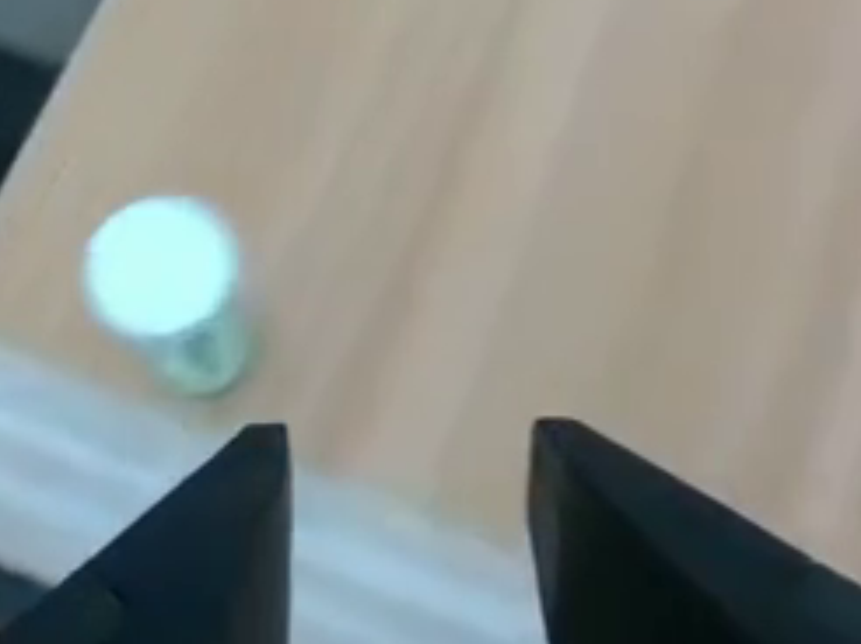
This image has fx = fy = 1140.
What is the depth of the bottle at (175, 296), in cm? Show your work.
Real size: about 2.8 cm
Endpoints: (92, 310), (240, 286)
Apparent size = sqrt((240 - 92)^2 + (310 - 286)^2) = 150 px
Distance = focal length * real size / apparent size = 1140 * 2.8 / 150 = 21.3 cm
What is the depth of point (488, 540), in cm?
24.6
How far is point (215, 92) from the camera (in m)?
0.283
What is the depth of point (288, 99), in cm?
28.1
